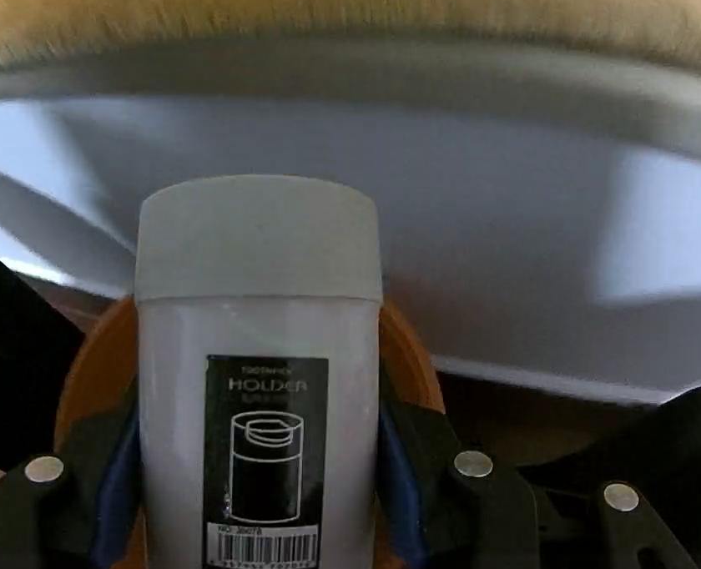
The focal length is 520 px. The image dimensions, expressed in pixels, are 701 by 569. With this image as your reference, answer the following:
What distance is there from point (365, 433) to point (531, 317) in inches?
10.30

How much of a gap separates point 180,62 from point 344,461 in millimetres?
123

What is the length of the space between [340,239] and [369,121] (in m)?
0.11

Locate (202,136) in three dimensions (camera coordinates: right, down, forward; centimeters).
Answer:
(-6.8, -6.9, 22.4)

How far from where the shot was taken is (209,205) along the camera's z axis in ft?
0.28

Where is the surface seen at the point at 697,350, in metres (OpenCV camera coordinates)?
(0.254, 0.052, 0.308)

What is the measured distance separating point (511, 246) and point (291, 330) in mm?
193

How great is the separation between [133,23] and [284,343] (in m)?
0.10

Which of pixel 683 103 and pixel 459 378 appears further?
pixel 459 378

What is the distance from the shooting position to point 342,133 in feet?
0.66

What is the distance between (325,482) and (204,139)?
18.6 cm

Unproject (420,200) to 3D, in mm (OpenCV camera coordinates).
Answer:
(33, -38, 235)

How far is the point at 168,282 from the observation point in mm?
86

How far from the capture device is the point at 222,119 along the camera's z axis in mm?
208

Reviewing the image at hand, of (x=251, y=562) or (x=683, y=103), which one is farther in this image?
(x=683, y=103)

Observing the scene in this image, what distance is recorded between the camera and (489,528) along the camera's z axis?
6.9 cm

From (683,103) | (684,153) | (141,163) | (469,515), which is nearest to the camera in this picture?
(469,515)

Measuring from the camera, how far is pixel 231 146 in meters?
0.23

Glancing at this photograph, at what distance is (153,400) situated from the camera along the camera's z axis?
8.7 centimetres

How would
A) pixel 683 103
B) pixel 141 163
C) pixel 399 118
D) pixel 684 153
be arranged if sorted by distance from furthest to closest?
pixel 141 163
pixel 399 118
pixel 684 153
pixel 683 103

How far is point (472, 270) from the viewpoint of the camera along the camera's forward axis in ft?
0.95

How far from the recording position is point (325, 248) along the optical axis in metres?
0.09
